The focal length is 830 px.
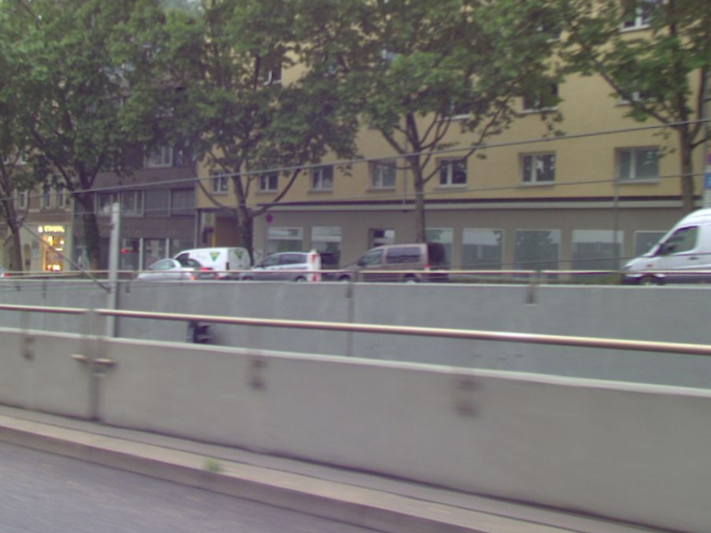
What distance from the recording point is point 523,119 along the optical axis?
36067 mm

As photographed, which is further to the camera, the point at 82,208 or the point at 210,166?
the point at 82,208

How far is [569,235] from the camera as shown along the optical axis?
115 feet

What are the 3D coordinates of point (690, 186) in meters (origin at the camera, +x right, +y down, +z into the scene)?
(12.11, -2.88, 32.31)

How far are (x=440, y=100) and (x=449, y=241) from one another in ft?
37.2

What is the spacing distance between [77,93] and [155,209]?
13481 millimetres

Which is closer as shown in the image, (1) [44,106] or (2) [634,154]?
(2) [634,154]

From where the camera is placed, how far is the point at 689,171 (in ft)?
106

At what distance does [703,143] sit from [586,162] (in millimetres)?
7178

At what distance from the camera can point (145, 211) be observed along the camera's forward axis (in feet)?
169

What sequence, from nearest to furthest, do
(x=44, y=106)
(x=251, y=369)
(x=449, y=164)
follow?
(x=251, y=369), (x=449, y=164), (x=44, y=106)

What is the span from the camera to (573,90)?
3490 cm

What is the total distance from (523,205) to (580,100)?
4.58m

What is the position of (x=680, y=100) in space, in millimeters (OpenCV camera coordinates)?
(10006, -5058, 27431)

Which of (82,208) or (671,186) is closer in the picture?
(671,186)

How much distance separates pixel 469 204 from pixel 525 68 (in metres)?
11.4

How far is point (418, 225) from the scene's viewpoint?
3932 centimetres

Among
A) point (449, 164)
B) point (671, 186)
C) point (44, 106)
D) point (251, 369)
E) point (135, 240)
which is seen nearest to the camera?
point (251, 369)

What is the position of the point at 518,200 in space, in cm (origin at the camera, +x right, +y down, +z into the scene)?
(672, -273, 3625)

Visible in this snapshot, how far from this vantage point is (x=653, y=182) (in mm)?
33373

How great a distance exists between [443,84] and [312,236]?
1747 cm

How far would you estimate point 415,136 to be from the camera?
32.6 meters

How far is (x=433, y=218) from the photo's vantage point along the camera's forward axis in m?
38.8
